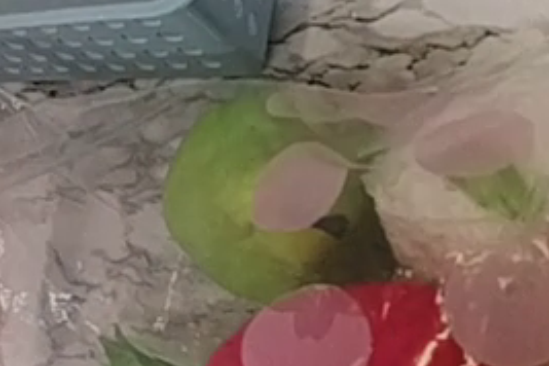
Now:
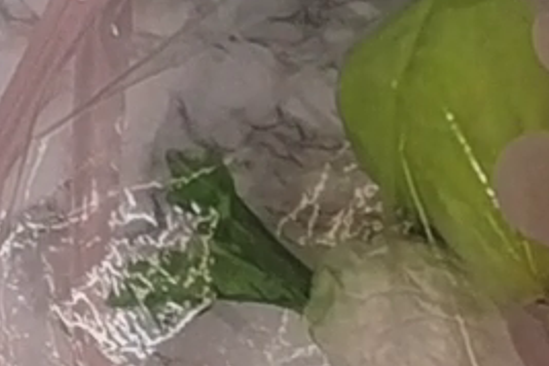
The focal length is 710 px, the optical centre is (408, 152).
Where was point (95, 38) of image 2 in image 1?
out of view
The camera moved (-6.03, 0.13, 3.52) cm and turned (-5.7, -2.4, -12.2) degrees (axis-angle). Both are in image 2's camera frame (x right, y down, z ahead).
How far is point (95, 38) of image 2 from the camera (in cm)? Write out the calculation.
Same point in image 1: out of view, so can't triangulate
Depth by eye ≈ 26.7 cm
